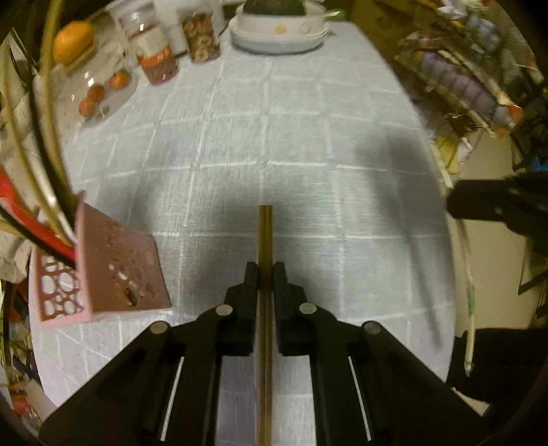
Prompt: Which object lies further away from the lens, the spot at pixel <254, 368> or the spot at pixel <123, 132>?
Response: spot at pixel <123, 132>

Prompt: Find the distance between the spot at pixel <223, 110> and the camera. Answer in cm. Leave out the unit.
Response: 23.7

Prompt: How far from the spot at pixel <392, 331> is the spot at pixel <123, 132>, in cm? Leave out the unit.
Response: 41.1

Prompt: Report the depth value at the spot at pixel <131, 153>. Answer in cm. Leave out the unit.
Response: 22.8

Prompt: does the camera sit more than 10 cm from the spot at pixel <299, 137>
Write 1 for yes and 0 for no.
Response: 1

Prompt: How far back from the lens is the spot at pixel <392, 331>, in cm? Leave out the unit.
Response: 14.4

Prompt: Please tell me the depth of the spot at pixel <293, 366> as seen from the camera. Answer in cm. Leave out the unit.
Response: 14.3

